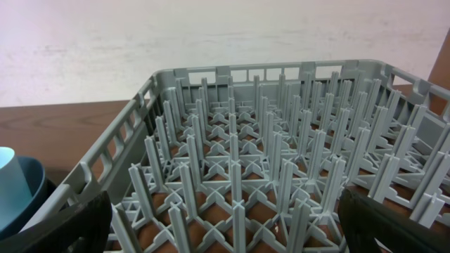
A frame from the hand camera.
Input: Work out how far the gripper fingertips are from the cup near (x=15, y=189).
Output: The gap is 0.317 meters.
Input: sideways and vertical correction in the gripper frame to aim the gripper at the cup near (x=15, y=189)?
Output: Move the gripper 0.256 meters to the left and 0.116 meters down.
